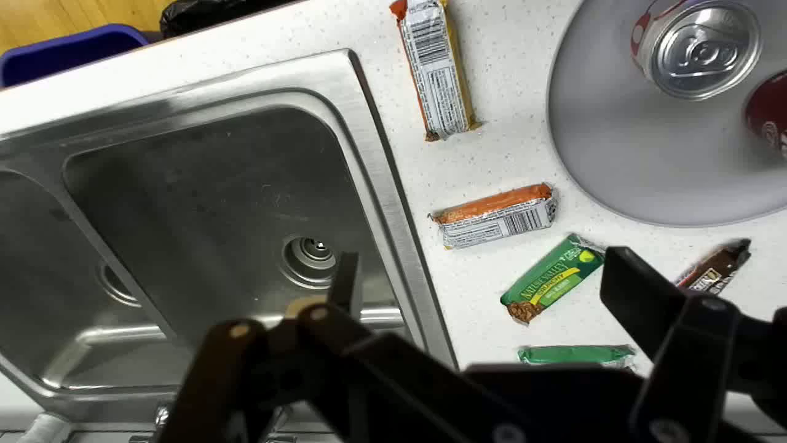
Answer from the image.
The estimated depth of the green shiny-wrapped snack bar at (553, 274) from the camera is 469 millimeters.
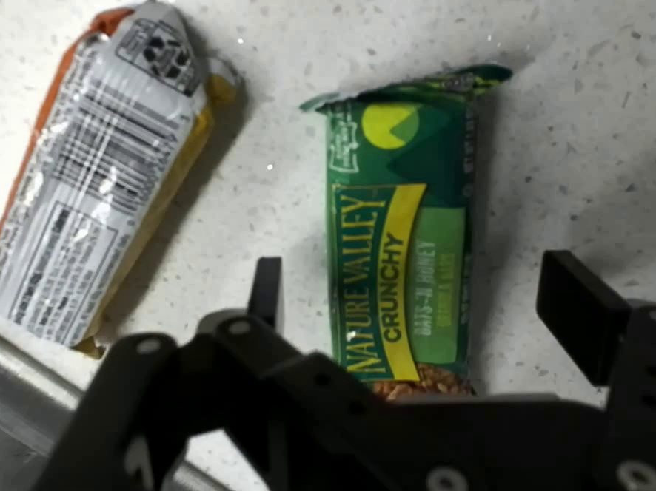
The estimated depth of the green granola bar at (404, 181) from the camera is 145 millimeters.
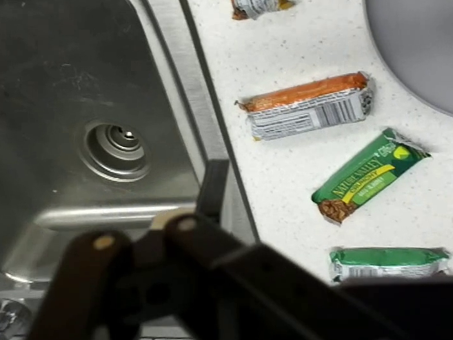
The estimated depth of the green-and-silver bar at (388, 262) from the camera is 533 millimeters.
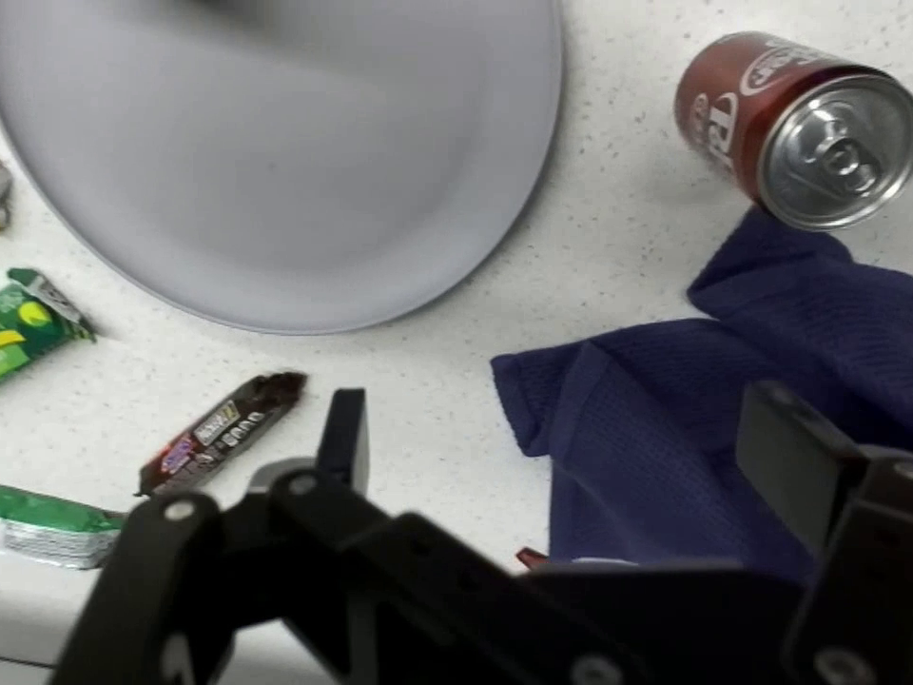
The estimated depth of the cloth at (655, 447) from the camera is 351 millimeters.
